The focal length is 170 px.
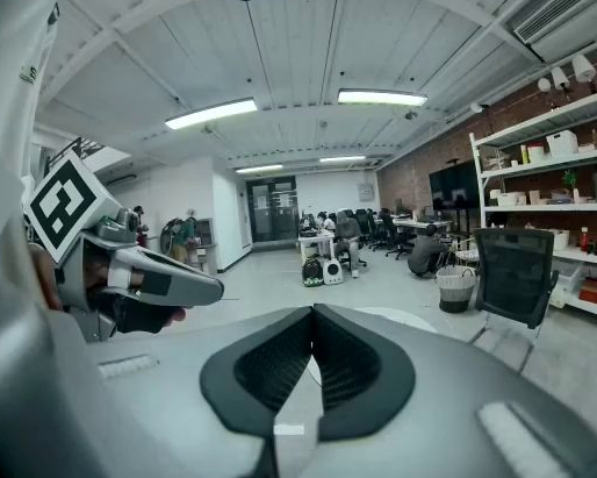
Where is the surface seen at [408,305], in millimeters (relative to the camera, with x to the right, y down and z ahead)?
(1227, 784, 1739)

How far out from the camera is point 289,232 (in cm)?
504.3

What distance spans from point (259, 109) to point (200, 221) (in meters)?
2.73

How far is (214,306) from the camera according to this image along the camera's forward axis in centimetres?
239.6

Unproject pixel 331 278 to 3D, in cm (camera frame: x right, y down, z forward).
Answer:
(51.0, 62.4, 270.1)

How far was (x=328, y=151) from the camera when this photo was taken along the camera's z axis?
164.21 inches

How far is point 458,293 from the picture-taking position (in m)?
1.29

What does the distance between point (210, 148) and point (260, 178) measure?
1.72 meters

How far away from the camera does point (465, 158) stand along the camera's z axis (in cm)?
200.6

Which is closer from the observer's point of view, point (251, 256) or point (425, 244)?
point (425, 244)

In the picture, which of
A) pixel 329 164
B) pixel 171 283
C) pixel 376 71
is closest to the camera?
pixel 171 283

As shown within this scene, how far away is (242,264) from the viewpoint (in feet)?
15.45

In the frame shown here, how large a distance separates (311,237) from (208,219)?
2467 mm

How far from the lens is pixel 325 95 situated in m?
2.02

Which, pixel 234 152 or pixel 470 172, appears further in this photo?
pixel 234 152

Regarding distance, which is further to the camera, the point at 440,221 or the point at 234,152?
the point at 234,152

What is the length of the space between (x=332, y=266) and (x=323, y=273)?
0.595 ft

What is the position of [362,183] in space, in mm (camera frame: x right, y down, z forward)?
(1890, -1631, 4765)

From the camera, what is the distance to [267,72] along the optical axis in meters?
1.51

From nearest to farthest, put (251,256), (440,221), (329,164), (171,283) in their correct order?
(171,283), (440,221), (329,164), (251,256)

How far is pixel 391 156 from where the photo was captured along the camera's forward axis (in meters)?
4.22

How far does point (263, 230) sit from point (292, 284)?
2492mm

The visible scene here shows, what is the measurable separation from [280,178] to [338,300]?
12.801 ft
